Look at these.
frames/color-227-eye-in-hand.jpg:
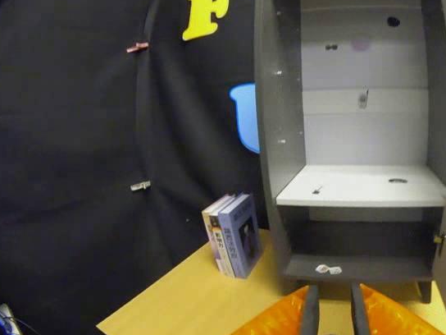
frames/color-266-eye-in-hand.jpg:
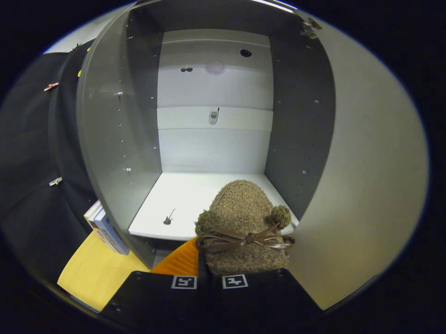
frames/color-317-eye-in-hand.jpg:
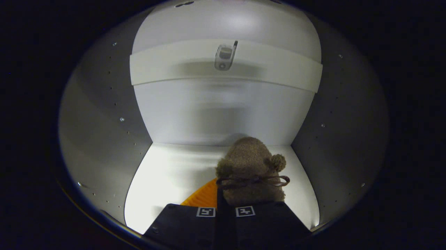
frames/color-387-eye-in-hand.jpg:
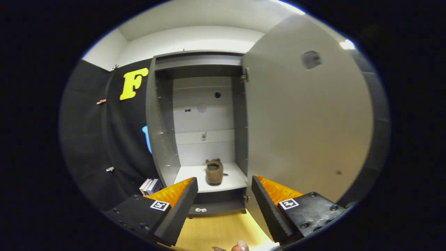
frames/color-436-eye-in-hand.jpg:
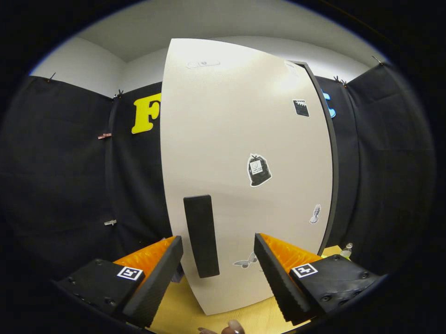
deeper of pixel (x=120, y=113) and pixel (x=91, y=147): pixel (x=120, y=113)
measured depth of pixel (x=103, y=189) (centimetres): 77.1
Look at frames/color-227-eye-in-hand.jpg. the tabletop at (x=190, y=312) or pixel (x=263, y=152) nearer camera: pixel (x=263, y=152)
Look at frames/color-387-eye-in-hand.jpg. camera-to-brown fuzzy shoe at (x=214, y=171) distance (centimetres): 44.8
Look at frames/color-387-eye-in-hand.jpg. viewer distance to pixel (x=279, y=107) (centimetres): 24.3
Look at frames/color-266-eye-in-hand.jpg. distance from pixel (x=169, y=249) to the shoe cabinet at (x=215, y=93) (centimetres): 54.3
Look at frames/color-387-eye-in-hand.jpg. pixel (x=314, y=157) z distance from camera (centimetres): 15.3
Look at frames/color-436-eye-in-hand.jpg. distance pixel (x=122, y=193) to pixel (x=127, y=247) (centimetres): 47.2
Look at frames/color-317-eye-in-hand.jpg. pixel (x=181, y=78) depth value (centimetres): 14.5
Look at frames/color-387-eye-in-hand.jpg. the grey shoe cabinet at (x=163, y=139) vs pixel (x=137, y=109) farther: pixel (x=137, y=109)
